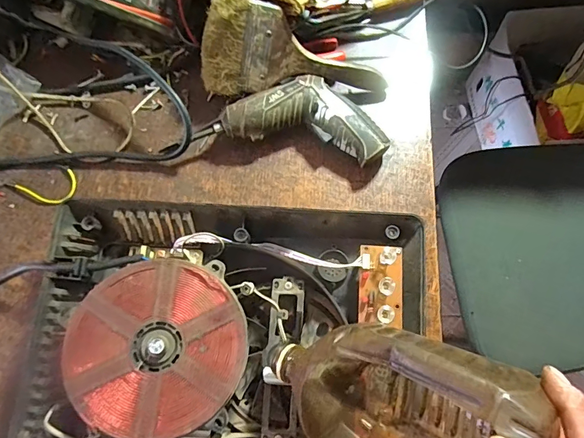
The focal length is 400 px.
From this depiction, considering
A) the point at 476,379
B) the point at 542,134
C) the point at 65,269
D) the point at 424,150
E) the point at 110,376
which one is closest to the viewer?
the point at 476,379

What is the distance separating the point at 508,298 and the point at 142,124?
0.702m

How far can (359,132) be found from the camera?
415mm

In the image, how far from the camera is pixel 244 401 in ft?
1.247

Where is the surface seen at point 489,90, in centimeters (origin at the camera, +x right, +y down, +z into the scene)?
(58.9, -38.2, 116.3)

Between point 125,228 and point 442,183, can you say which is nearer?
point 125,228

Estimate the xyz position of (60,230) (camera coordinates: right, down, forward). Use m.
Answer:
(-0.221, 0.011, 0.397)

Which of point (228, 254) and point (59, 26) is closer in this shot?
point (228, 254)

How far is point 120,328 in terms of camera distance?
0.364m

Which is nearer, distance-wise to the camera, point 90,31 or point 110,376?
point 110,376

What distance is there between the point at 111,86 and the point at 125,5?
0.311ft

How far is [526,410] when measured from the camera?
19.3cm

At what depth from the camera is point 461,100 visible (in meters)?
1.308

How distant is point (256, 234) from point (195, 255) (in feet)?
0.212

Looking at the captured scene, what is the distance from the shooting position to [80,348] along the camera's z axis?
0.359m

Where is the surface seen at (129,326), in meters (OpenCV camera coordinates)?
(-0.144, 0.096, 0.364)

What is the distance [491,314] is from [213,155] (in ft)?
1.987

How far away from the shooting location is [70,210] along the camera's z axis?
404 millimetres

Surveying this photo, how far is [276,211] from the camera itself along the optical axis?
38.7 centimetres

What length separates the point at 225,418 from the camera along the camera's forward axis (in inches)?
13.73

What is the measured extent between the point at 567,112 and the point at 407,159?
0.761m

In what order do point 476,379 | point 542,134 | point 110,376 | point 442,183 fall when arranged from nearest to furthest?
point 476,379 < point 110,376 < point 442,183 < point 542,134

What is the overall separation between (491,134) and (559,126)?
0.786 feet
